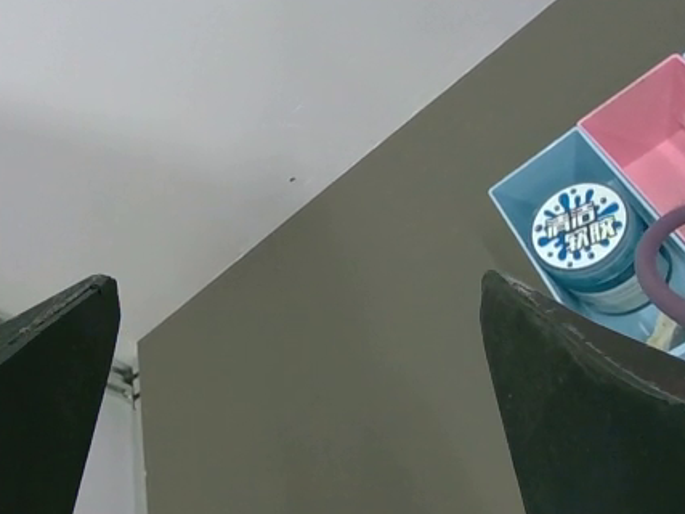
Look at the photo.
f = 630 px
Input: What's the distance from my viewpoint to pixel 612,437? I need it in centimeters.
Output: About 9.1 centimeters.
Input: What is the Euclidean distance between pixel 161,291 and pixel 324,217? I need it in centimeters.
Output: About 21.7 centimeters.
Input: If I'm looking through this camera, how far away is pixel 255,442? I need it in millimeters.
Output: About 580 millimeters.
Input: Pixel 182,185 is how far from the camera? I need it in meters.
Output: About 0.624 meters.
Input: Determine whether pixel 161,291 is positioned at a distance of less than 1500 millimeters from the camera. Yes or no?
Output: Yes.
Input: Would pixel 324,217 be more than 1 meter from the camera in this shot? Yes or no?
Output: No.
